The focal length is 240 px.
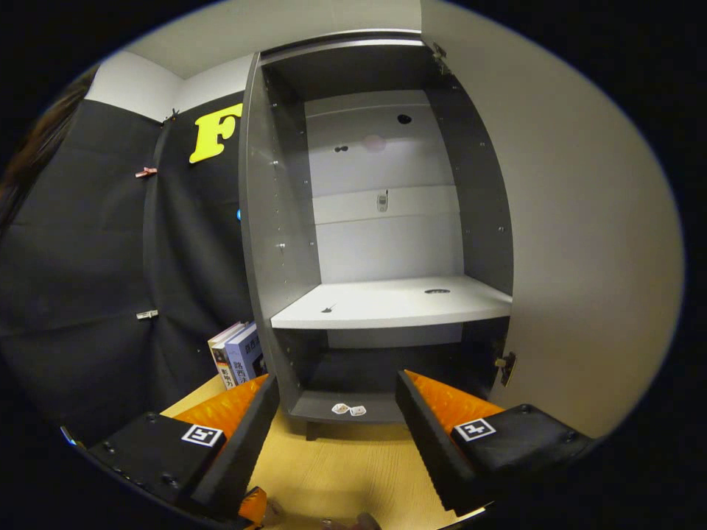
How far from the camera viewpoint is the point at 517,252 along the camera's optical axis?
0.804ft

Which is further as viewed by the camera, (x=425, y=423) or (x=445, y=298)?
(x=445, y=298)

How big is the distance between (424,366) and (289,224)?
42.3cm

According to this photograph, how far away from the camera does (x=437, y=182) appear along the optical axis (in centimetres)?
49.4

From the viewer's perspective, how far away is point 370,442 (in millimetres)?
339

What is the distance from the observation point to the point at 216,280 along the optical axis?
2.429 ft

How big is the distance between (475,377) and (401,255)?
0.335 meters

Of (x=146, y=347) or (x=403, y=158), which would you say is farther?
(x=146, y=347)

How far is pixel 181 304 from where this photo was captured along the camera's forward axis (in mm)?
737

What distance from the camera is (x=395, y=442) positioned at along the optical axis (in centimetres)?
32.9

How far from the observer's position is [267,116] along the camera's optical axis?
12.51 inches

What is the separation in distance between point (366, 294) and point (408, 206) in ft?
0.821

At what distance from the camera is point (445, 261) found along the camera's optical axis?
1.653 ft

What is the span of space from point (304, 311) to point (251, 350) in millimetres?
219

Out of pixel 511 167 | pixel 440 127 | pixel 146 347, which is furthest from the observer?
pixel 146 347

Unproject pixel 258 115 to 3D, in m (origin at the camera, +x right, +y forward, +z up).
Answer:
(-0.147, 0.287, 0.279)

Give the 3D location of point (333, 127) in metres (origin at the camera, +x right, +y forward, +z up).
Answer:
(-0.042, 0.520, 0.409)

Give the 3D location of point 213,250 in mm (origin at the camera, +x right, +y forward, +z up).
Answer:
(-496, 734, 61)

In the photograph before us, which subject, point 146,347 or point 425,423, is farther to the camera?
point 146,347

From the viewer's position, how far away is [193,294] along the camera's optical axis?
2.431 ft

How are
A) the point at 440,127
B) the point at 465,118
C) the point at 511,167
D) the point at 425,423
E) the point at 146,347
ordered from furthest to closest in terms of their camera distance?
the point at 146,347 → the point at 440,127 → the point at 465,118 → the point at 511,167 → the point at 425,423

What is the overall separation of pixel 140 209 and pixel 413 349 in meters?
1.148

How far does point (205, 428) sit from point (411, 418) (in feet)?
0.332
